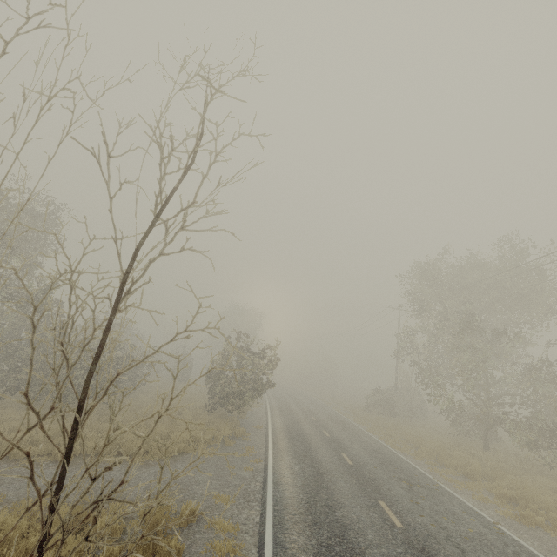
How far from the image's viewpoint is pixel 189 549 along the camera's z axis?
20.4ft

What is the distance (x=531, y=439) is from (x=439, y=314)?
8153mm

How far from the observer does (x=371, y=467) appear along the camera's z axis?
1235 centimetres

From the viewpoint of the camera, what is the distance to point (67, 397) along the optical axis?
16.1m

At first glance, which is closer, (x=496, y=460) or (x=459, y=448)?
(x=496, y=460)

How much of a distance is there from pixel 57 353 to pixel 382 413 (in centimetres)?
2861

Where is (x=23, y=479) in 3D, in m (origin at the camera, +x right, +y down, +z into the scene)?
(-7.91, 6.26, 8.65)

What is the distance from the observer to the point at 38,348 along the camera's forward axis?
15727 mm

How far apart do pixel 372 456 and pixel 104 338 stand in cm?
1502

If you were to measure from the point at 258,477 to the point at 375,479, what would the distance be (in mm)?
4629

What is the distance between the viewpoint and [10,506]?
728cm

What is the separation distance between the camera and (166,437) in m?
13.8

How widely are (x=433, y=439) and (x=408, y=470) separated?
10281 mm

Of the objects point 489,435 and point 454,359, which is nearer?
point 454,359

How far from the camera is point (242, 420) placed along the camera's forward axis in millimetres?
19922

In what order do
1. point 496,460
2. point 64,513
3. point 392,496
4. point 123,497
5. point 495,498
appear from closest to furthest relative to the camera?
point 64,513, point 123,497, point 392,496, point 495,498, point 496,460

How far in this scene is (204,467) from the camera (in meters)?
10.8

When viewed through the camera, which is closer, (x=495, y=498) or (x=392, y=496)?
(x=392, y=496)

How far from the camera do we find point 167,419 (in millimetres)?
16469

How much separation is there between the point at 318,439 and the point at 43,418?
15.8 m

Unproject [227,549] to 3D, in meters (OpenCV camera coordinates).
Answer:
(-1.14, 6.06, 6.23)

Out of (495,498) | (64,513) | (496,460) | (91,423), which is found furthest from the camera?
(496,460)
